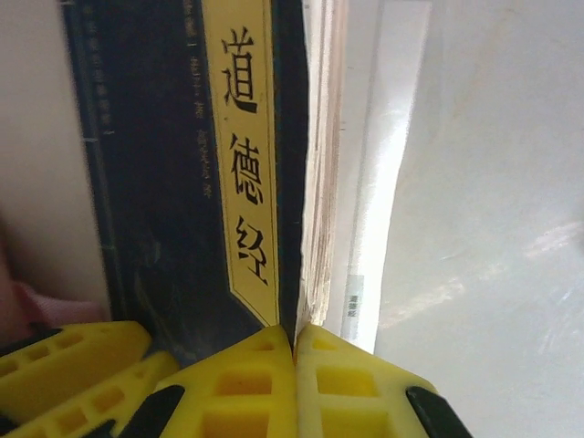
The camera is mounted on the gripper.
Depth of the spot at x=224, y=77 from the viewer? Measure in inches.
around 4.1 inches

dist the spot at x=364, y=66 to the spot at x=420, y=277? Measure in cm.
around 8.0 centimeters

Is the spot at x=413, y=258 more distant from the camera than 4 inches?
yes

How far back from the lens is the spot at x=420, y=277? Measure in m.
around 0.137 meters

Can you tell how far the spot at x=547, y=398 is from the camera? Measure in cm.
around 14.0 centimeters

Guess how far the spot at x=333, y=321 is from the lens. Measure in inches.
around 6.1 inches

